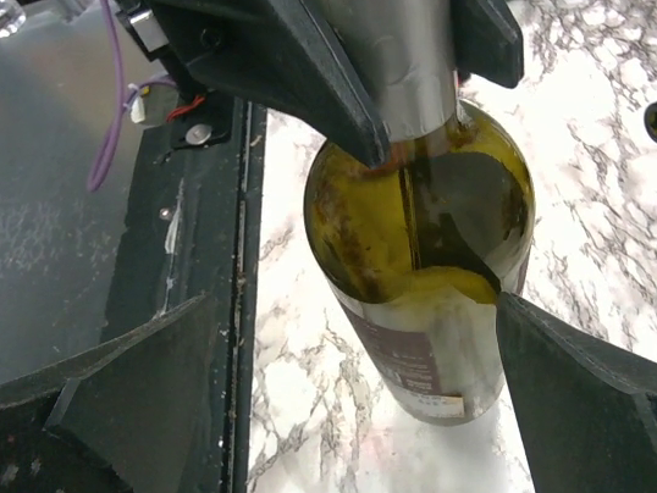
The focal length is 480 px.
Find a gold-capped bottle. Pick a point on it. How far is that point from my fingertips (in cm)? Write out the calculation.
Where the fingertips would meet: pixel (353, 306), depth: about 14.9 cm
Gold-capped bottle: pixel (419, 239), depth: about 12.4 cm
Ahead = object depth - fingertip depth = 12.4 - 14.9 = -2.5 cm
Right of the fingertips: about 1.8 cm
Down from the fingertips: about -2.1 cm
Total distance = sqrt(ahead^2 + right^2 + down^2) = sqrt((-2.5)^2 + 1.8^2 + (-2.1)^2) = 3.7 cm
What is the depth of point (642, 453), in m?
0.067
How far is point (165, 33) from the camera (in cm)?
12.8
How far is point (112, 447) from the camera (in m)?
0.091
